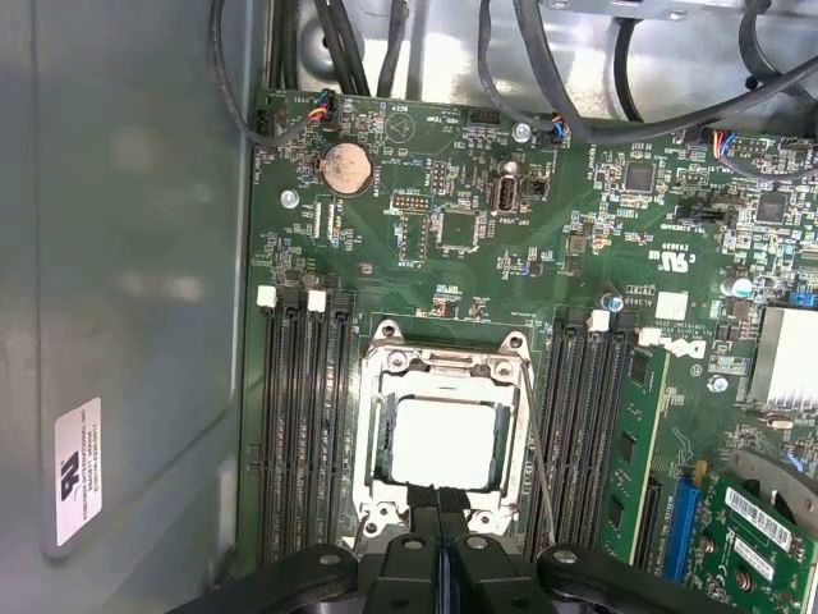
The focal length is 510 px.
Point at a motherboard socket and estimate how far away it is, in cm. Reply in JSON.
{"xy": [380, 385], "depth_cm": 22.3}
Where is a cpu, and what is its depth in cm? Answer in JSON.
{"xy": [440, 443], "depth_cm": 22.3}
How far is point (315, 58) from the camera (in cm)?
22.2
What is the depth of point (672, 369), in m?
0.227
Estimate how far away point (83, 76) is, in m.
0.105
